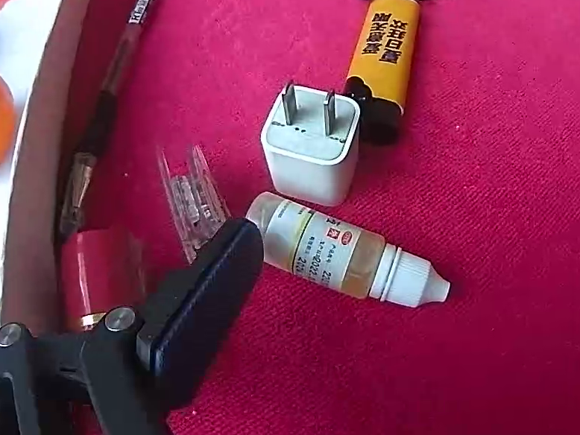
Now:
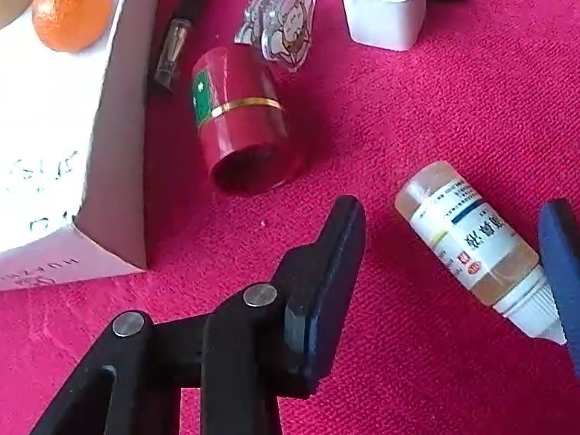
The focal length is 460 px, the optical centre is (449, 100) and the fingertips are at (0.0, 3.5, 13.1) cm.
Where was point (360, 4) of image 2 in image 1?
[283, 161]
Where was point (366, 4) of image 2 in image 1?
[290, 161]
